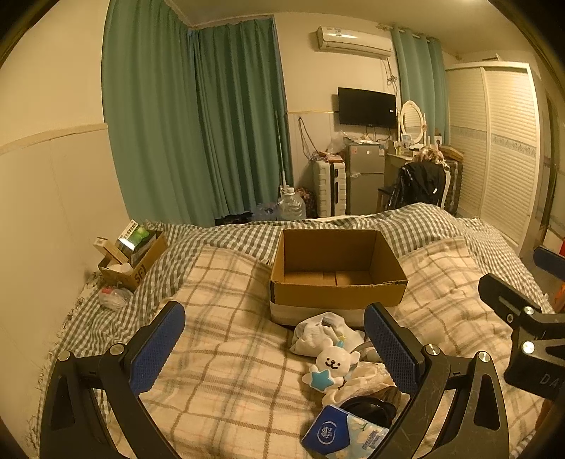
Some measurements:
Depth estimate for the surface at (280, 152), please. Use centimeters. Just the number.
230.9
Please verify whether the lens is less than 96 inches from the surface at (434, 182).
yes
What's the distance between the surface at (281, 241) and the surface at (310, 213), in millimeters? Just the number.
1906
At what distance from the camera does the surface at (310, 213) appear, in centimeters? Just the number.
228.6
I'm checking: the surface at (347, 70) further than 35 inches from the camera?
yes
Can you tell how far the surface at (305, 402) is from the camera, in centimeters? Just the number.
21.0
